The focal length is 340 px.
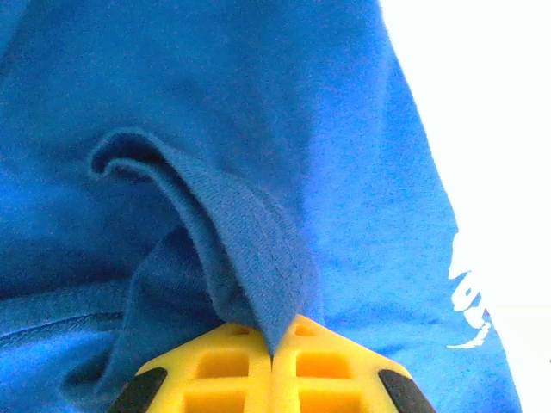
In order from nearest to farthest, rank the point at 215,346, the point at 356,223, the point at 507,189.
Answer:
1. the point at 215,346
2. the point at 356,223
3. the point at 507,189

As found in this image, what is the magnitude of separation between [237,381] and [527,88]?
0.21 meters

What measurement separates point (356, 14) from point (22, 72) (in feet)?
0.32

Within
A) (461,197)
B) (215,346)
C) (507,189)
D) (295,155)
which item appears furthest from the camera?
(507,189)

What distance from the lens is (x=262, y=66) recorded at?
10.9 centimetres

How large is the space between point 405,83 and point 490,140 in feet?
0.28

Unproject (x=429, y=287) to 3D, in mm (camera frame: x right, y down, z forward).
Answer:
(96, 47, 202)

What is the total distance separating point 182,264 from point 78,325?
3.9cm

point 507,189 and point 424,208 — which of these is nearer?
point 424,208

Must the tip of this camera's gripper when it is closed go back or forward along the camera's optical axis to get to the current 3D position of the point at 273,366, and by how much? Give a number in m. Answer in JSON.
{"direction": "back", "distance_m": 0.029}

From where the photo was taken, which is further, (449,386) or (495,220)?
(449,386)

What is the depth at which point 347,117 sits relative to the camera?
12.8 cm

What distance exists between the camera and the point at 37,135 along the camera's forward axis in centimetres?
8.9

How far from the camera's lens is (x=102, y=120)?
9.5 cm

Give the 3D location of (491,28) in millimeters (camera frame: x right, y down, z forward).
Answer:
(101, -82, 153)

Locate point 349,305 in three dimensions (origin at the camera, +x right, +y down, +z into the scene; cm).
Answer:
(4.2, 5.1, 17.9)

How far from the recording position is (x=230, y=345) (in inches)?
2.88

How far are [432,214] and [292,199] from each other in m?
0.09

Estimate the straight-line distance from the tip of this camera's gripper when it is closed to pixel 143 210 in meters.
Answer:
0.06

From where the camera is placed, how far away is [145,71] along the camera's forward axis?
9.5cm

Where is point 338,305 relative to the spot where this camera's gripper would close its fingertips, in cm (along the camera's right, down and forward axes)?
(3.5, 1.6, 8.1)

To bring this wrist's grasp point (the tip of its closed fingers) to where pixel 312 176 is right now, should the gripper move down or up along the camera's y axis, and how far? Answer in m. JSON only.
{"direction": "up", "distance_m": 0.047}

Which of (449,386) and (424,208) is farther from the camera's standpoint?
(449,386)

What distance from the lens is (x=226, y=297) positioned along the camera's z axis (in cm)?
8.5

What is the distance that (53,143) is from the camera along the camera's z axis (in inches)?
3.61

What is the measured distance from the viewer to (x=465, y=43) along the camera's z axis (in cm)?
14.9

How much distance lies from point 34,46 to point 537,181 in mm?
286
